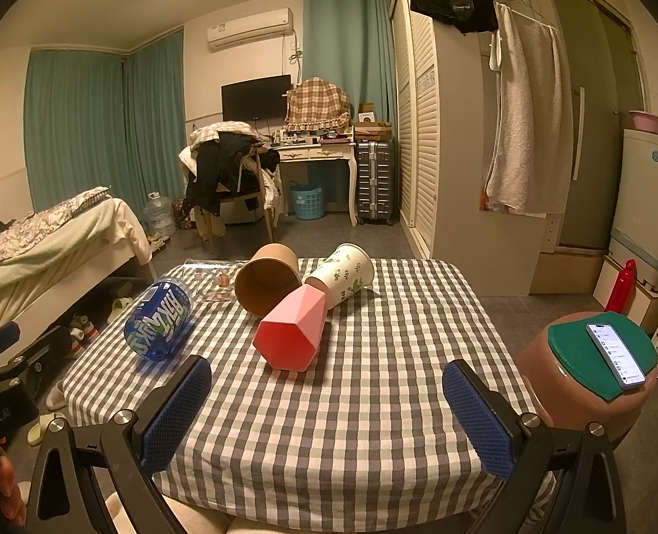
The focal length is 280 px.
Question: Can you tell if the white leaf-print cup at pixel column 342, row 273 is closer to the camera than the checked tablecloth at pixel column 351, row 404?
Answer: no

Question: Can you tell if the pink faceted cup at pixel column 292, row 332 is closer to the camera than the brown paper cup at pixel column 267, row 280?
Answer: yes

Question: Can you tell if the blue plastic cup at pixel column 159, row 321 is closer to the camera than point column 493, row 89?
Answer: yes

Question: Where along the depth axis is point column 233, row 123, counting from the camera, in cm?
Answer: 157.7 centimetres

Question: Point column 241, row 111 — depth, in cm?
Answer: 236.4 centimetres

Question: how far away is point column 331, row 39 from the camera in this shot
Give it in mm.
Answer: 1990 millimetres

